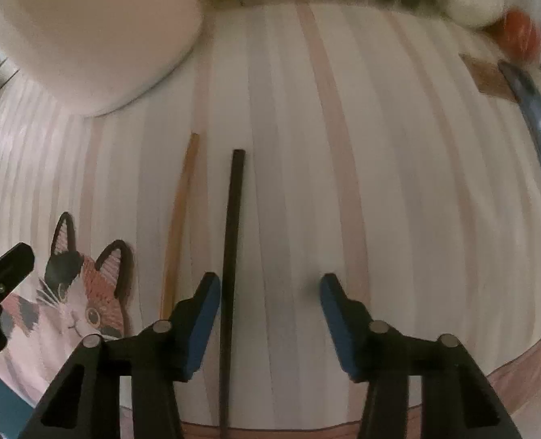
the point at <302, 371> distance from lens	114 mm
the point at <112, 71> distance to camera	117 mm
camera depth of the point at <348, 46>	135 mm
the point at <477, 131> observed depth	121 mm
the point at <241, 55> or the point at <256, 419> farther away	the point at <241, 55>
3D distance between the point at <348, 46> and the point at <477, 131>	110 mm
